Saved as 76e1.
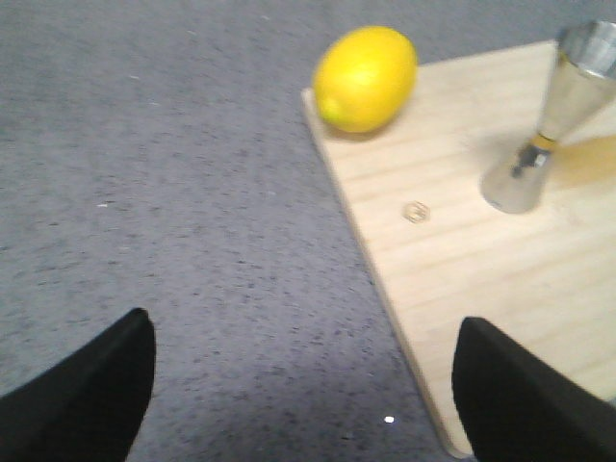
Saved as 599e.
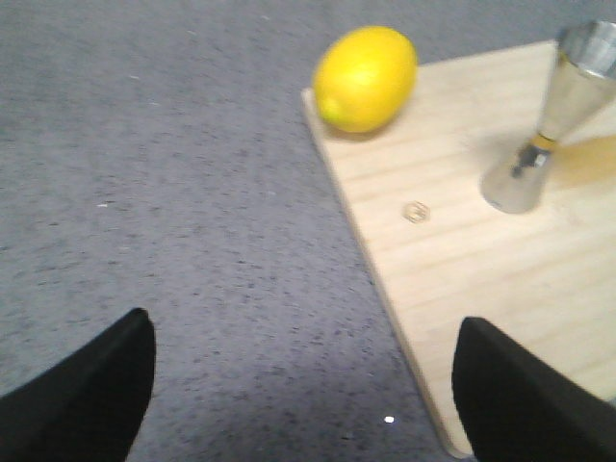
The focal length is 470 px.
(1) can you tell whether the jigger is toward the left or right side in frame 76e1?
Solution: Right
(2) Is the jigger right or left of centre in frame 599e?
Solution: Right
